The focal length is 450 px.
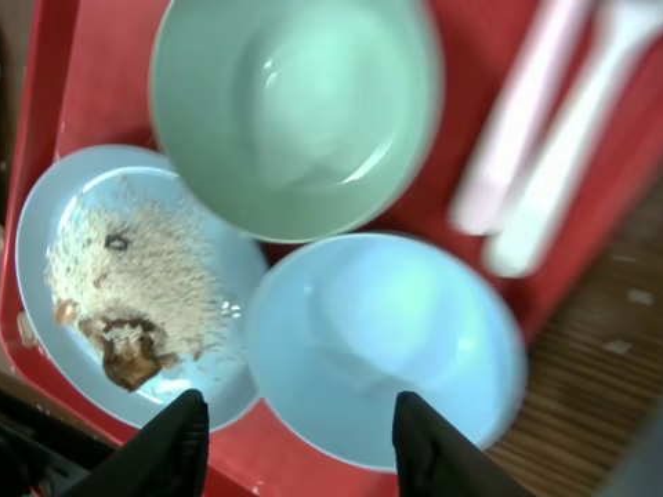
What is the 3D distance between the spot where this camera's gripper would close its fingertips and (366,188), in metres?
0.13

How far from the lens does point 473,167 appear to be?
206mm

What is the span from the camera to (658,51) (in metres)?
0.18

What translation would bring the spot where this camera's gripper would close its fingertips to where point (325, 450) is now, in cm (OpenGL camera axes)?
(0.4, -6.6, -12.8)

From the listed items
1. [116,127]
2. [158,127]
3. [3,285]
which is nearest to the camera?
[158,127]

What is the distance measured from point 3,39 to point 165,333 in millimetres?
207

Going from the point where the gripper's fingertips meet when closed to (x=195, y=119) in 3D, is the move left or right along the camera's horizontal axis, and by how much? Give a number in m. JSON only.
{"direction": "left", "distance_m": 0.057}

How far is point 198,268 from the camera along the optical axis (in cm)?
25.7

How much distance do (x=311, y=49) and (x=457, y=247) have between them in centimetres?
11.8

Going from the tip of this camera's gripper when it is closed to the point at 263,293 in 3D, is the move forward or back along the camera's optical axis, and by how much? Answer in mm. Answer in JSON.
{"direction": "forward", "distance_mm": 113}

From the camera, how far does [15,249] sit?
0.28 m

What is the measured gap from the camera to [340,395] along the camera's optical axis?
24.8 cm

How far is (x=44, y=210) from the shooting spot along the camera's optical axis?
0.27 metres

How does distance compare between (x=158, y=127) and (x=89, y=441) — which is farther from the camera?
(x=89, y=441)

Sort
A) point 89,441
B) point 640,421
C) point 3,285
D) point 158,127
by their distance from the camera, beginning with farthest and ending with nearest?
point 89,441, point 3,285, point 640,421, point 158,127

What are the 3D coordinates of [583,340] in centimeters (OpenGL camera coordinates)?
(12.0, -4.4, -22.1)

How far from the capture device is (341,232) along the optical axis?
18.7 centimetres

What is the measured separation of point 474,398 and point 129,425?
238mm

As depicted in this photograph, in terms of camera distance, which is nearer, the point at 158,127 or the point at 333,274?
the point at 158,127

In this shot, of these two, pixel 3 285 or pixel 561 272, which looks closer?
pixel 561 272

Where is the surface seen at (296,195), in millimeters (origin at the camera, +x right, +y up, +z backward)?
(-18, 27, -225)

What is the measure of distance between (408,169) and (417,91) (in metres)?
0.04

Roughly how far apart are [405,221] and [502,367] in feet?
0.27

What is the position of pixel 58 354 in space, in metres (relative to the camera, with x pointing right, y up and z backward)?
(-0.187, -0.072, -0.292)

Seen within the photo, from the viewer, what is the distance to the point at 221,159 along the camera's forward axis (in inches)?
8.46

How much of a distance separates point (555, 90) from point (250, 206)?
140 millimetres

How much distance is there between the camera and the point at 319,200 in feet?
0.71
